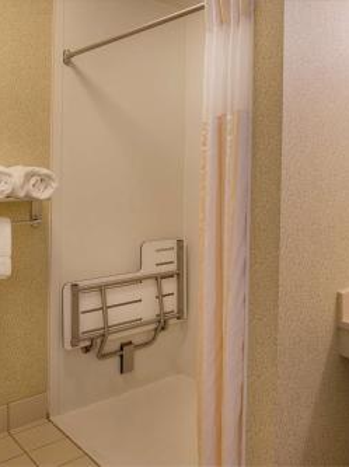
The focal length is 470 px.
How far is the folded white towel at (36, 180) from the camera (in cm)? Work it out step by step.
Endpoints: (13, 182), (57, 182)
Actual size ~ 19.4 cm
Apparent size = 57 - 13 = 44 px
Depth = focal length * actual size / apparent size = 470 * 19.4 / 44 = 207.2 cm
